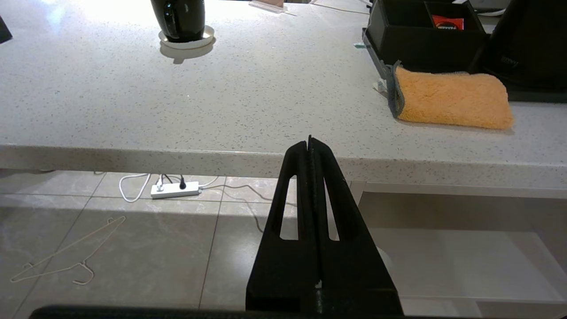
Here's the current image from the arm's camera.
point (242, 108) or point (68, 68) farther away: Point (68, 68)
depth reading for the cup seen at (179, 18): 0.472 meters
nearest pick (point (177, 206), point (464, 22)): Point (464, 22)
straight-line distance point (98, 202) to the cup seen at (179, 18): 1.199 meters
